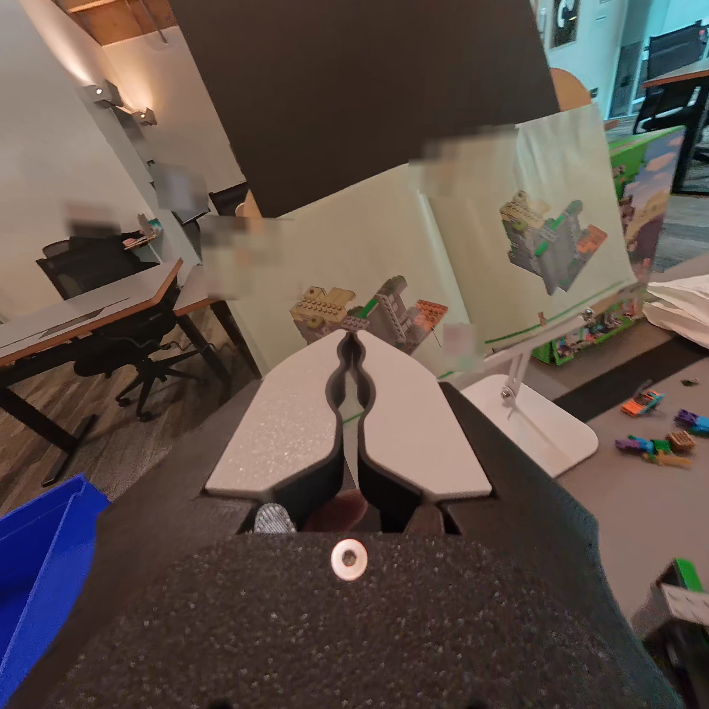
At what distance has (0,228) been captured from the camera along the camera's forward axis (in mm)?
3218

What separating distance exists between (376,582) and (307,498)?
0.088 ft

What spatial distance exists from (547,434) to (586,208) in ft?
0.857

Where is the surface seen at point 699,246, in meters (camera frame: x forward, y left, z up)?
(1.756, -2.039, 0.638)

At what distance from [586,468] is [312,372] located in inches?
15.34

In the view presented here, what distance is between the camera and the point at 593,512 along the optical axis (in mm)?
307

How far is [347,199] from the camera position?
236 mm

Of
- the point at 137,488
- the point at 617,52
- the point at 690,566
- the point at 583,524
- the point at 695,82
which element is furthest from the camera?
the point at 617,52

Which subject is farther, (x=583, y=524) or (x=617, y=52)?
(x=617, y=52)

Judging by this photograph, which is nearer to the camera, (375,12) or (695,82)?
(375,12)

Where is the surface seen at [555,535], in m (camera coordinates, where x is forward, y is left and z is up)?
(0.057, -0.038, -0.035)

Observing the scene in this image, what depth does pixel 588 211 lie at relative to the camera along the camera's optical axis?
28.2 cm

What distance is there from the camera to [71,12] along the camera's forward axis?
3.946 metres

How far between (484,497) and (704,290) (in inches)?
26.41

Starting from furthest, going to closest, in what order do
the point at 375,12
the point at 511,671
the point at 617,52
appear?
the point at 617,52, the point at 375,12, the point at 511,671

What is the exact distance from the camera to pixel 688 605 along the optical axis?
0.186 meters

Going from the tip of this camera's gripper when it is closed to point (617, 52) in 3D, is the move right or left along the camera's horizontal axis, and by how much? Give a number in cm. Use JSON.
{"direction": "right", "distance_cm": 373.9}

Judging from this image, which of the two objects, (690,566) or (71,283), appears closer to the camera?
(690,566)

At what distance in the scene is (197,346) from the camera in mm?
1778

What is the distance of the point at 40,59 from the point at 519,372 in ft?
15.798

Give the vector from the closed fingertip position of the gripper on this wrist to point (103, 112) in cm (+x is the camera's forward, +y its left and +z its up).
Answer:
(321.2, 283.3, 271.7)

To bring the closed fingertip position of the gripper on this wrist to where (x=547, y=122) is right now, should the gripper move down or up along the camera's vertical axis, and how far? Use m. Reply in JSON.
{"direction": "up", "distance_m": 0.195}

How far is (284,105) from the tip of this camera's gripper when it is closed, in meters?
0.211

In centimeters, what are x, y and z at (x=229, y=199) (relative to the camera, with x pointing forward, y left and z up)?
(213.2, 89.6, 111.3)

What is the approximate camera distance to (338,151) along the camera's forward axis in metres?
0.239

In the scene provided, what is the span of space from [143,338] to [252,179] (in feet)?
4.995

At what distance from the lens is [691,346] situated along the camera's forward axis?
0.427 m
